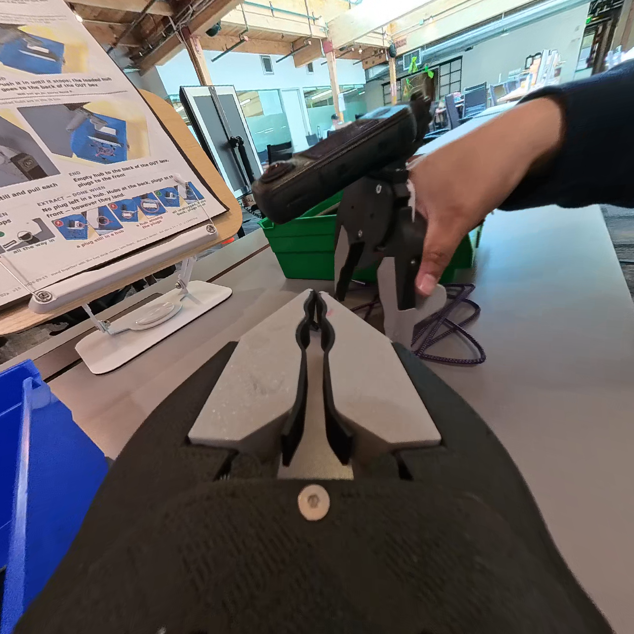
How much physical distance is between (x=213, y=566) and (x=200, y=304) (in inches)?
17.53

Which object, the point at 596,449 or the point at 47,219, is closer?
the point at 596,449

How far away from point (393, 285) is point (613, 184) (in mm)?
170

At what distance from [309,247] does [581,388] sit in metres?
0.322

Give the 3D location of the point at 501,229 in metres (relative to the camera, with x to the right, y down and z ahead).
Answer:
(0.298, -0.142, 0.430)

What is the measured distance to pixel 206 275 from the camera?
57.7 centimetres

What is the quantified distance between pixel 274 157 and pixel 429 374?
3.314 metres

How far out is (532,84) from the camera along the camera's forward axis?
4.394 meters

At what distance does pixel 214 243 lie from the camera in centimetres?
38.7

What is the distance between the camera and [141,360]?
354 millimetres

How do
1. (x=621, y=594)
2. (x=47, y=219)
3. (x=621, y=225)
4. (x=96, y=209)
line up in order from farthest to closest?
1. (x=621, y=225)
2. (x=96, y=209)
3. (x=47, y=219)
4. (x=621, y=594)

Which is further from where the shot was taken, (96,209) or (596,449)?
(96,209)

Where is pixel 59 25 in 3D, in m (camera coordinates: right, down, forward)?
(-0.336, -0.380, 0.348)

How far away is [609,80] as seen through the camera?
0.170m

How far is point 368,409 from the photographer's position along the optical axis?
0.235ft

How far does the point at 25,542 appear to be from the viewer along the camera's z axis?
9.0 centimetres

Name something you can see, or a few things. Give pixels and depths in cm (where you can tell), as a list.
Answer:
- blue bin [34,446]: 13.4 cm
- cable [456,329]
- green bin [301,247]: 39.8 cm
- white stand [125,272]: 30.5 cm

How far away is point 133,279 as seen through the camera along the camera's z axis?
1.064 ft
